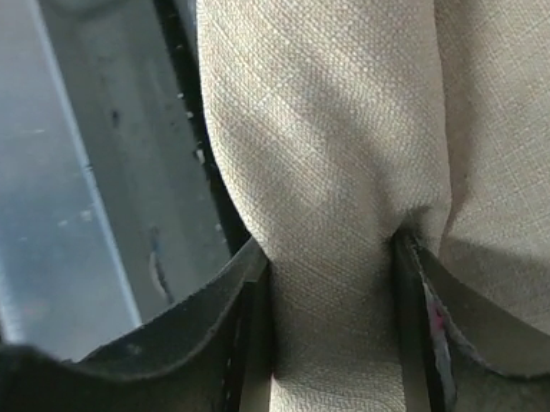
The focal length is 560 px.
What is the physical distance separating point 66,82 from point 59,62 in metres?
0.012

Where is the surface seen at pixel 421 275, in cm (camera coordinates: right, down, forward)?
(2.9, 1.4, 10.9)

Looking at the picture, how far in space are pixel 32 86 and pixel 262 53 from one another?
0.278m

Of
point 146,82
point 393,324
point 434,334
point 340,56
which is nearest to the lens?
point 434,334

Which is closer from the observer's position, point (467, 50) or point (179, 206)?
point (467, 50)

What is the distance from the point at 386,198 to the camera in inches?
5.20

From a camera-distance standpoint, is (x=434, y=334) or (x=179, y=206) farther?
(x=179, y=206)

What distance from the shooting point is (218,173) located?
0.226 metres

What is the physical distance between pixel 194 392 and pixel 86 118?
26.0 cm

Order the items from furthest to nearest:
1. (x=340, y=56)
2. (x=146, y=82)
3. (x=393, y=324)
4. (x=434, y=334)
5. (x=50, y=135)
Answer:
(x=50, y=135) → (x=146, y=82) → (x=393, y=324) → (x=340, y=56) → (x=434, y=334)

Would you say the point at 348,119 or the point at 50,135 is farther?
the point at 50,135

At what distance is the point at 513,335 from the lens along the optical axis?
0.259ft

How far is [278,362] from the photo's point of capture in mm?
139

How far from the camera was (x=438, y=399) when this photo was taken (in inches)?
3.37

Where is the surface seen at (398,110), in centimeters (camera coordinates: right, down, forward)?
(2.8, -2.1, 12.2)

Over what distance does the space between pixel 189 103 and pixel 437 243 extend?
12.5cm

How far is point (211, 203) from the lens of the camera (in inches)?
9.14

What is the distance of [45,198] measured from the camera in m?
0.401

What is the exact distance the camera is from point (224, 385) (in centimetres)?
8.3

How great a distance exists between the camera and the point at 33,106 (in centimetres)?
36.5

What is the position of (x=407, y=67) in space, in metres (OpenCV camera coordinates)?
(0.029, -0.030, 0.119)

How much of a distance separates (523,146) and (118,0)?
190 mm

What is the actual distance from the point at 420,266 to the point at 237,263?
0.127 ft
